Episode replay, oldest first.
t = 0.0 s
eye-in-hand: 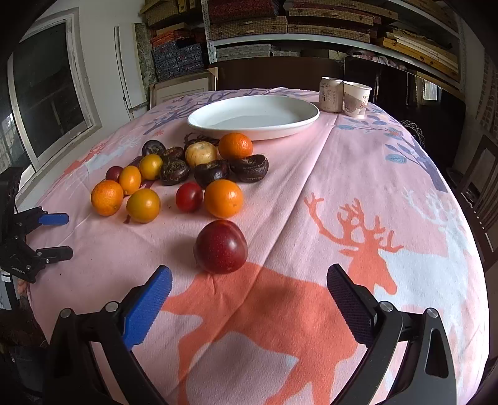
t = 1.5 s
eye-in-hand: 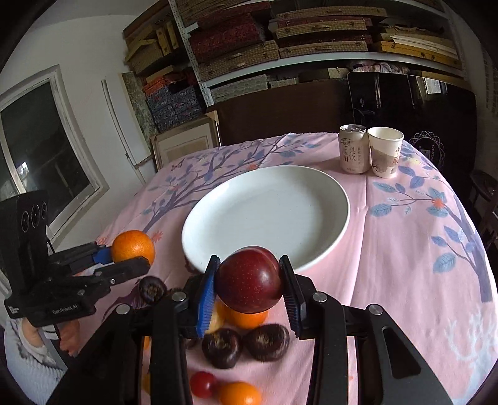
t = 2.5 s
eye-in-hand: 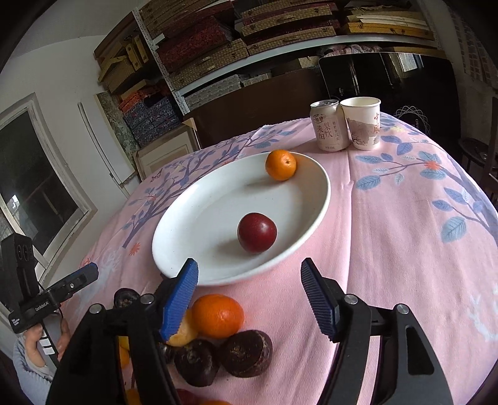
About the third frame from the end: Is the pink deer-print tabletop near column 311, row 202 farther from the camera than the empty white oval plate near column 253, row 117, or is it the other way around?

The empty white oval plate

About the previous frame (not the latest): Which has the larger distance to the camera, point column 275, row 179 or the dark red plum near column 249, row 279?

Point column 275, row 179

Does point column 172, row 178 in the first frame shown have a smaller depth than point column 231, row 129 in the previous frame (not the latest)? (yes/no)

Yes

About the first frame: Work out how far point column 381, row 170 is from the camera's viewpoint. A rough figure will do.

Around 0.21 meters

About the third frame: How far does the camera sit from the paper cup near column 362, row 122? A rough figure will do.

Around 0.24 meters

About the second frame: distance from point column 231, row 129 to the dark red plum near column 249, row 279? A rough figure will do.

Around 1.28 meters

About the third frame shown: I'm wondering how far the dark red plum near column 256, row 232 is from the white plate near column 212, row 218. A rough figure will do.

Around 0.13 meters

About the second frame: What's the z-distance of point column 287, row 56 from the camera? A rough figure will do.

Around 0.82 meters

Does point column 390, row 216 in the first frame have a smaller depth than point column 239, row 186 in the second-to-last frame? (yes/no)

Yes

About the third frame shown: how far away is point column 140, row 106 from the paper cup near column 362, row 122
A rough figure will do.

Around 1.60 meters

